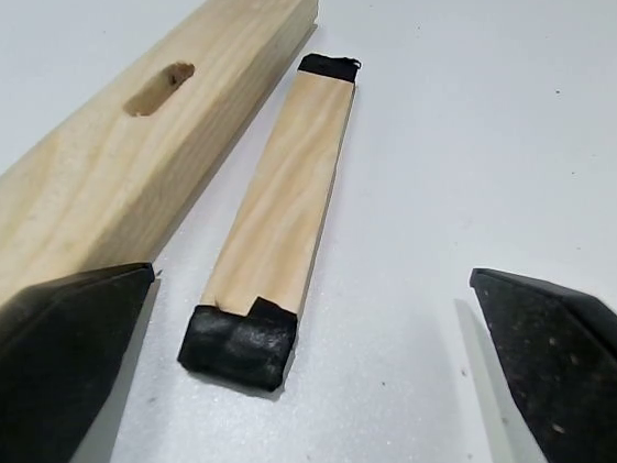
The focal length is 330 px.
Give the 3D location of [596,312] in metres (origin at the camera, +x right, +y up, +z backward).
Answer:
(0.054, -0.015, -0.060)

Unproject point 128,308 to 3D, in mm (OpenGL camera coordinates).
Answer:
(-42, -18, -78)

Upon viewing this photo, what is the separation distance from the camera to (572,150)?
152 mm

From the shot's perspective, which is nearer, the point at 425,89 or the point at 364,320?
the point at 364,320

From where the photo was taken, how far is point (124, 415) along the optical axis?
8.4 cm

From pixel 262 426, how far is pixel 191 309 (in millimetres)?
39

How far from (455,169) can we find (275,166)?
0.248ft

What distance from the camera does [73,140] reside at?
105 millimetres

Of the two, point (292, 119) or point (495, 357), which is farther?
point (292, 119)

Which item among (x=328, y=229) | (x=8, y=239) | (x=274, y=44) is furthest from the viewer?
(x=274, y=44)

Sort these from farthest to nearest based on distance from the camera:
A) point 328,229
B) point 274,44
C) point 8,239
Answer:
point 274,44, point 328,229, point 8,239

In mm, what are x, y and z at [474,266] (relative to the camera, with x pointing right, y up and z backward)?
(59, -13, -117)

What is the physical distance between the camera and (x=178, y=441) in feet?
0.266

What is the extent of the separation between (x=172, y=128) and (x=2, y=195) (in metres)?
0.050

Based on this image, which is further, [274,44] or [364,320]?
[274,44]

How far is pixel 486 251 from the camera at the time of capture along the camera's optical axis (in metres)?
0.120

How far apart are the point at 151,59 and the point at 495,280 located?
140 millimetres

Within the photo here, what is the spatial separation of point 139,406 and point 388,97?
0.519 feet

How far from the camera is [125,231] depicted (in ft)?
0.316

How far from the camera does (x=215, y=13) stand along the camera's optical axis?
15.6cm

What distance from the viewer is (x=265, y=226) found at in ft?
0.345

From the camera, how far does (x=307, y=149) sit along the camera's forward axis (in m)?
0.126

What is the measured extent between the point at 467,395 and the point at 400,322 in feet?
0.089
